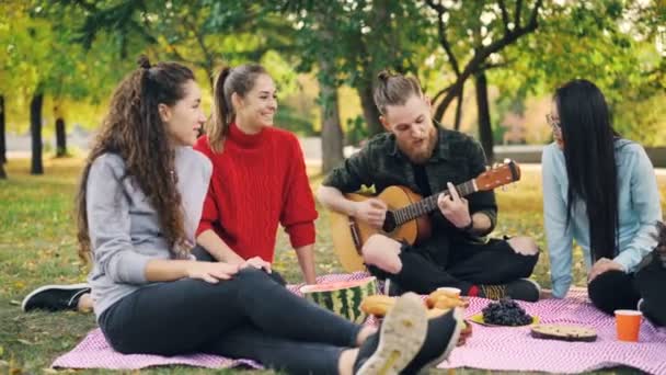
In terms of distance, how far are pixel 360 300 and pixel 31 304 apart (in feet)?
7.63

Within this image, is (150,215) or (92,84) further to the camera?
(92,84)

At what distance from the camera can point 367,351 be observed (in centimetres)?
349

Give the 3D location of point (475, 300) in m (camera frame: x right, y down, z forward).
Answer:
(0.83, 0.66, 5.70)

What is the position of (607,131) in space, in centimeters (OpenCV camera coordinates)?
(152, -31, 544)

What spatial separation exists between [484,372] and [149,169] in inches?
66.2

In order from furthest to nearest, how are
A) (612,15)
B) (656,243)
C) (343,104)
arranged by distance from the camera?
(343,104) > (612,15) > (656,243)

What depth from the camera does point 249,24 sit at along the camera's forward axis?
63.6 ft

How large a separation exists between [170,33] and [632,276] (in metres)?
12.5

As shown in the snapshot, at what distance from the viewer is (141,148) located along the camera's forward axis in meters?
4.24

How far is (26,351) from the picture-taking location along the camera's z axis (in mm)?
4812

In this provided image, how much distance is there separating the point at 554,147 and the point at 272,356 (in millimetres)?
2398

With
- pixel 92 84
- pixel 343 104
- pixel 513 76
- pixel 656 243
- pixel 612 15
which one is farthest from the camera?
pixel 343 104

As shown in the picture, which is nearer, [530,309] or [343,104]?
[530,309]

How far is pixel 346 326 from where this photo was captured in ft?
12.2

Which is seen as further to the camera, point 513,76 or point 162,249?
point 513,76

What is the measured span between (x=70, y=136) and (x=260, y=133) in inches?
2819

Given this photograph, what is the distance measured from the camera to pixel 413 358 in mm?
3389

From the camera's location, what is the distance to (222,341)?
14.1ft

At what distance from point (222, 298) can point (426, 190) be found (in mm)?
2495

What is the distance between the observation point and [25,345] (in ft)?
16.2

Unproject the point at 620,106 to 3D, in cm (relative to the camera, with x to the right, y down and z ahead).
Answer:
(784, -220, 2675)

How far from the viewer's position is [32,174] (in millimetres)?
29234
